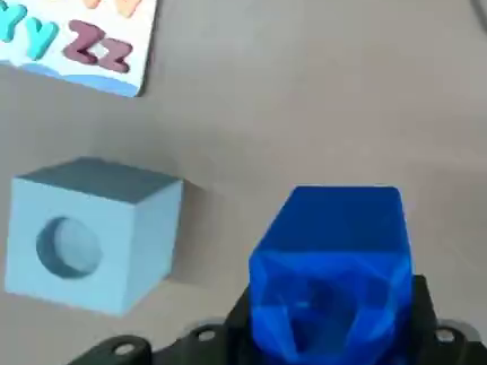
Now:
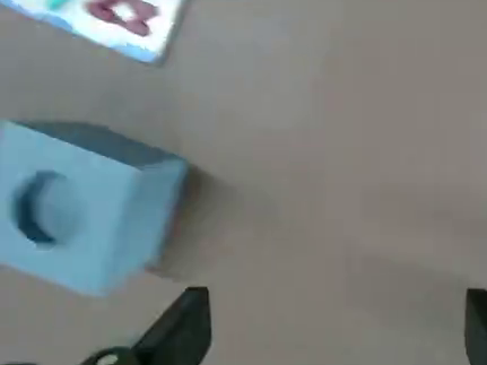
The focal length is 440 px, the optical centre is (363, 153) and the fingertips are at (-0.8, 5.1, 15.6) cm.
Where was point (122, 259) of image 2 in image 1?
[139, 279]
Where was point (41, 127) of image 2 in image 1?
[45, 177]
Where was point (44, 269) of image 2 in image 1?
[75, 298]
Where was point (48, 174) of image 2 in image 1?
[60, 218]
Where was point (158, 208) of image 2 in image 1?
[167, 226]
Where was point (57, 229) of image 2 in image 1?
[79, 262]
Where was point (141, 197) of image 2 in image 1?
[146, 224]
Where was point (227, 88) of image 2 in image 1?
[207, 108]
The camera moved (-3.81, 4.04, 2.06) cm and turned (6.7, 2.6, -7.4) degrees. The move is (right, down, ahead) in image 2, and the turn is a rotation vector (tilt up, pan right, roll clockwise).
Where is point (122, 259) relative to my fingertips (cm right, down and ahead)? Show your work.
In image 1: (139, 279)
Lens distortion: small
With the camera's turn undone = (139, 279) rotated by (-6.7, -2.6, 7.4) degrees = (85, 307)
Parallax in y = 307 − 259 = 48 px
Pixels from centre = 307 − 153 = 154 px
Depth = (focal length × move down − pixels from centre × move ahead) ÷ parallax = (440 × 4.04 − 154 × 2.06) ÷ 48 = (1777.6 − 317.24) ÷ 48 = 1460.36 ÷ 48 = 30.4 cm
Right of the camera ≈ -16.8 cm
Down from the camera ≈ 7.4 cm
From the fingertips = (right, down, depth) − fingertips = (-16.8, 7.4, 30.4) − (-0.8, 5.1, 15.6) = (-16.0, 2.3, 14.8) cm
Would the fingertips close on that exact spot? no
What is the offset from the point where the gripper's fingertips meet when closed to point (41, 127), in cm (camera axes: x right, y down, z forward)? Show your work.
In image 1: (45, 177)
Lens distortion: small
With the camera's turn undone = (45, 177) rotated by (-6.7, -2.6, 7.4) degrees = (7, 186)
Parallax in y = 186 − 127 = 59 px
Pixels from centre = 186 − 153 = 33 px
Depth = (focal length × move down − pixels from centre × move ahead) ÷ parallax = (440 × 4.04 − 33 × 2.06) ÷ 59 = (1777.6 − 67.98) ÷ 59 = 1709.62 ÷ 59 = 29.0 cm
Right of the camera ≈ -21.5 cm
Down from the camera ≈ -1.7 cm
From the fingertips = (right, down, depth) − fingertips = (-21.5, -1.7, 29.0) − (-0.8, 5.1, 15.6) = (-20.7, -6.8, 13.4) cm
Would the fingertips close on that exact spot? no
